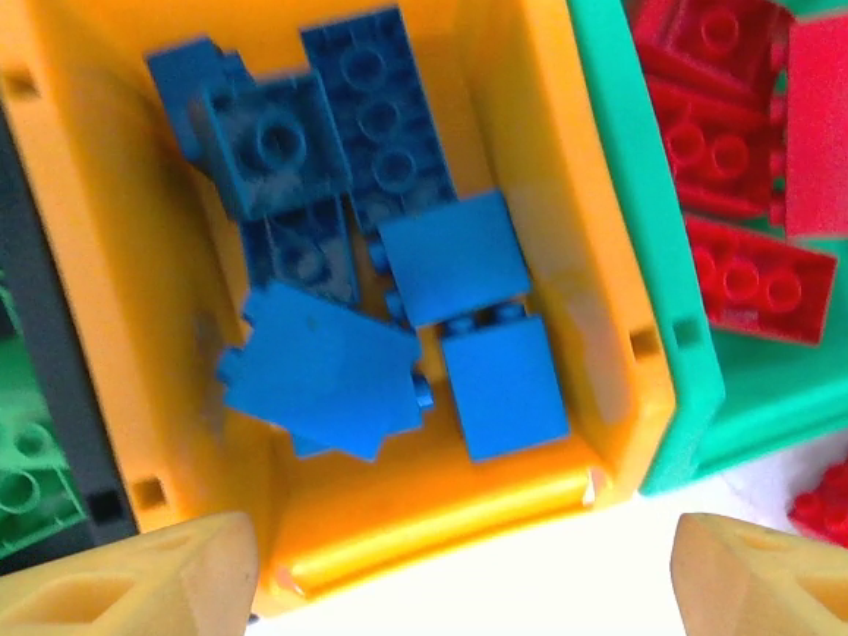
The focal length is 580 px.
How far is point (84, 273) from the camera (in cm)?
11.8
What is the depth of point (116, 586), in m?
0.069
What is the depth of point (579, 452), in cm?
17.6
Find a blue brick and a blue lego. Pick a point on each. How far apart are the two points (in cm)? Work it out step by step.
Blue brick: at (503, 375), depth: about 17.3 cm
Blue lego: at (454, 258), depth: about 17.1 cm
Offset in the image plane: about 3.8 cm
Depth offset = 17.3 - 17.1 = 0.2 cm
Distance = sqrt(offset in the image plane^2 + depth offset^2) = sqrt(3.8^2 + 0.2^2) = 3.8 cm
